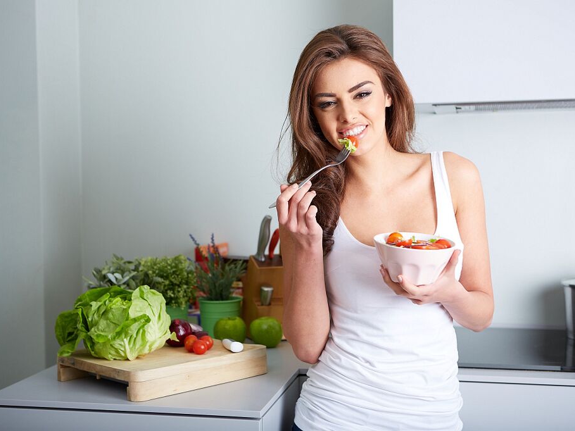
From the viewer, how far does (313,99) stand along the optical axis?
4.37 ft

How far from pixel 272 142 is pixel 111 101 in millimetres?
659

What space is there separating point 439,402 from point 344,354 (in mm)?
209

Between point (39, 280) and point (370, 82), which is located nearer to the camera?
point (370, 82)

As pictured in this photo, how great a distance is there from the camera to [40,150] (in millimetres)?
2193

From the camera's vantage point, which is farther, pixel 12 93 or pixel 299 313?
pixel 12 93

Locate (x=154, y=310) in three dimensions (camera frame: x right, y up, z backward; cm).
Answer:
(-32, -23, -151)

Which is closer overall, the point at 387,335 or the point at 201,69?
the point at 387,335

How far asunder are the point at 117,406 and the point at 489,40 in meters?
1.33

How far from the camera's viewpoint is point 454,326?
2.09 m

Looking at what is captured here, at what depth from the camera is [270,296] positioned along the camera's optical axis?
193 cm

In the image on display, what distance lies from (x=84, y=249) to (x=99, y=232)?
0.31 ft

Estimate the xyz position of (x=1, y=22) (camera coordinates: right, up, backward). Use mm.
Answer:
(-1013, 684, -2191)

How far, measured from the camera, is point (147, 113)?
2.35 metres

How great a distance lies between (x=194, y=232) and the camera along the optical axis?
91.6 inches

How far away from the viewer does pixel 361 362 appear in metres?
1.27

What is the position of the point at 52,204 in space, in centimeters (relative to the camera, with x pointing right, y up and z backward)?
(-86, 4, -226)

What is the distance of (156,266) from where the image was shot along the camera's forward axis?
1967 mm

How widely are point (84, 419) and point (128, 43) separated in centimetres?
148

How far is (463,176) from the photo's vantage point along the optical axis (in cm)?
131

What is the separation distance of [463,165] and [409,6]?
2.05ft
